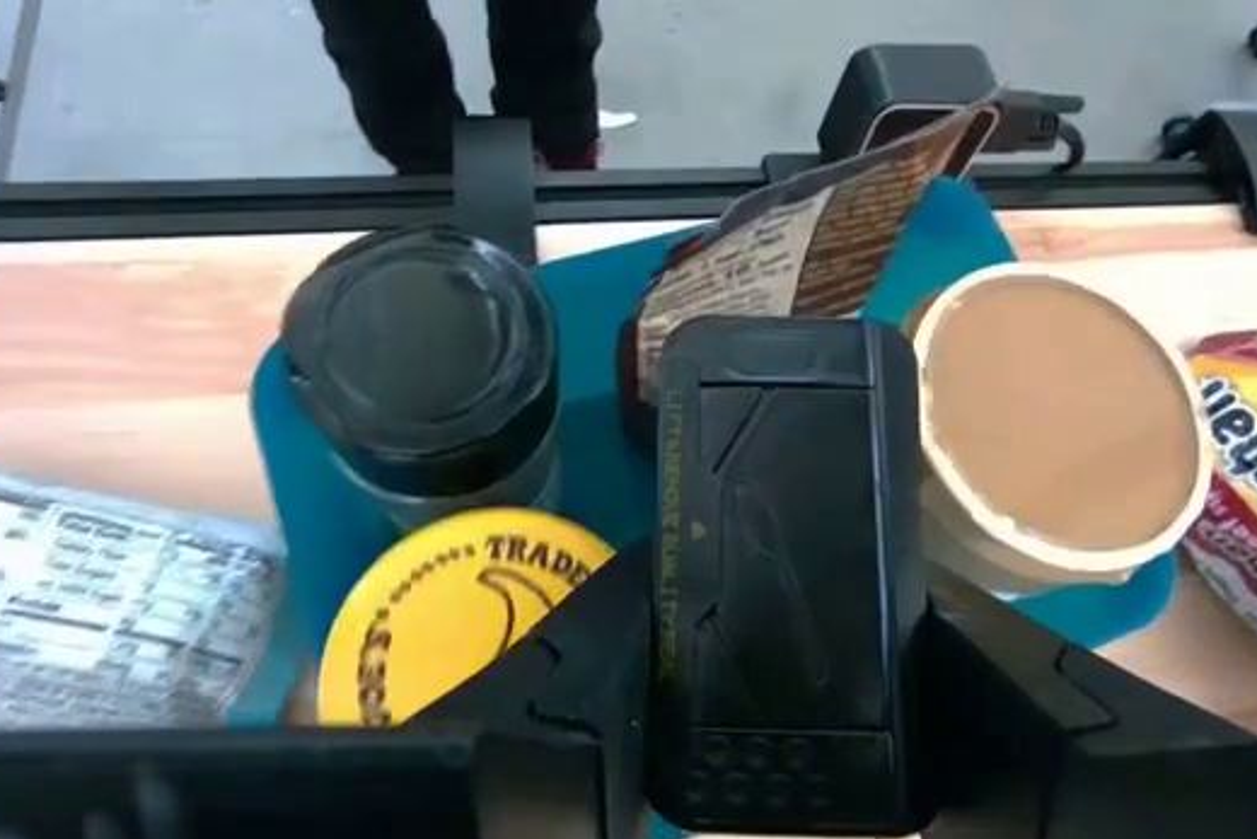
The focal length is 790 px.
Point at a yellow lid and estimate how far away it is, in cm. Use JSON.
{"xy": [438, 649], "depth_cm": 10.8}
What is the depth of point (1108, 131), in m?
1.435
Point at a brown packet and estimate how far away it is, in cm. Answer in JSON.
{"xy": [818, 230], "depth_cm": 15.7}
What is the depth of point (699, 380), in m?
0.089
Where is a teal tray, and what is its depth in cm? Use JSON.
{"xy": [286, 460], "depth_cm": 15.3}
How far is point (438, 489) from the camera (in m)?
0.131
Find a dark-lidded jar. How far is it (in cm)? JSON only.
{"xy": [424, 327], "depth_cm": 12.7}
